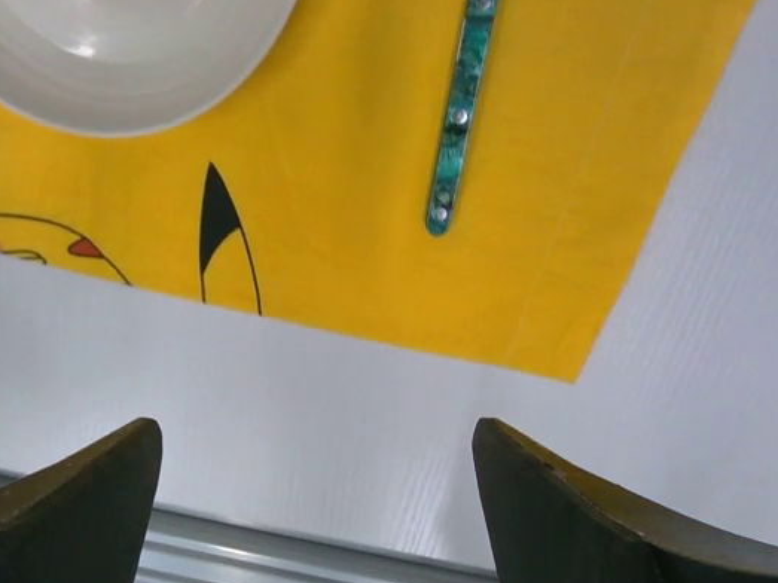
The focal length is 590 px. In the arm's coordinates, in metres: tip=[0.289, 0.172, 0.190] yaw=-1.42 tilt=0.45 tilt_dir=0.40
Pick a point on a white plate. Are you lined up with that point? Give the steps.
White plate: at (94, 58)
Spot straight below the gripper: (359, 246)
Error right in the picture ≈ -0.128 m
Error up in the picture ≈ 0.087 m
Picture right, in the arm's axes = (cos(yaw), sin(yaw)) = (cos(-1.42), sin(-1.42)) = (0.150, -0.989)
Picture up, in the arm's axes = (-sin(yaw), cos(yaw)) = (0.989, 0.150)
Move = error right × picture right + error up × picture up = -0.128 × (0.150, -0.989) + 0.087 × (0.989, 0.150) = (0.067, 0.140) m
Goal = tip + move = (0.289, 0.172) + (0.067, 0.140) = (0.356, 0.312) m
Distance to move = √(0.067² + 0.140²) = 0.155 m
Lined up (within 0.02 m)? 0.155 ≥ 0.02, so no
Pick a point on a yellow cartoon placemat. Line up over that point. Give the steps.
Yellow cartoon placemat: at (278, 205)
Spot straight below the gripper: (359, 246)
Error right in the picture ≈ -0.043 m
Error up in the picture ≈ 0.020 m
Picture right, in the arm's axes = (cos(yaw), sin(yaw)) = (cos(-1.42), sin(-1.42)) = (0.150, -0.989)
Picture up, in the arm's axes = (-sin(yaw), cos(yaw)) = (0.989, 0.150)
Move = error right × picture right + error up × picture up = -0.043 × (0.150, -0.989) + 0.020 × (0.989, 0.150) = (0.013, 0.046) m
Goal = tip + move = (0.289, 0.172) + (0.013, 0.046) = (0.302, 0.218) m
Distance to move = √(0.013² + 0.046²) = 0.048 m
Lined up already (within 0.02 m)? 0.048 ≥ 0.02, so no
